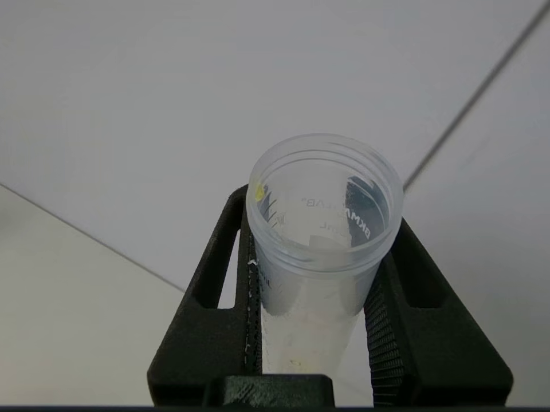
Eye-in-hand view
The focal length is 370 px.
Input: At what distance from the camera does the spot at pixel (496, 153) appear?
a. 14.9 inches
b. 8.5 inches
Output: b
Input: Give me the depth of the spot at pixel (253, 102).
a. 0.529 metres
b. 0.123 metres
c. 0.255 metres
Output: c
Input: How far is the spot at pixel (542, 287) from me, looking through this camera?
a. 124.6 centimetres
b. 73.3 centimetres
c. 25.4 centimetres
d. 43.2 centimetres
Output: c
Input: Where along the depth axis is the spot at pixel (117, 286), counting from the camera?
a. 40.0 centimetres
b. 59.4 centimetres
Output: a
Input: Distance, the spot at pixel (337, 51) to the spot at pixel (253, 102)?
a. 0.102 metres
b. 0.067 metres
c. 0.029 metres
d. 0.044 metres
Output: b
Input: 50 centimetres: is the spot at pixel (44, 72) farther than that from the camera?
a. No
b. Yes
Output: a
